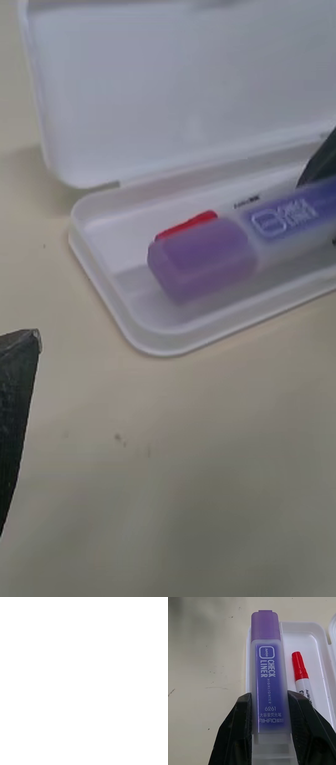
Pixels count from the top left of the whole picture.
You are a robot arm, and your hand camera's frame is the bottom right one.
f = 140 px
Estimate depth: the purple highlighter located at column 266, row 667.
About 10.1 cm.
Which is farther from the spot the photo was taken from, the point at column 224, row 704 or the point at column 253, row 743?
The point at column 224, row 704 is further away.
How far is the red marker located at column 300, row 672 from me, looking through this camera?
I'd say 14.7 cm.
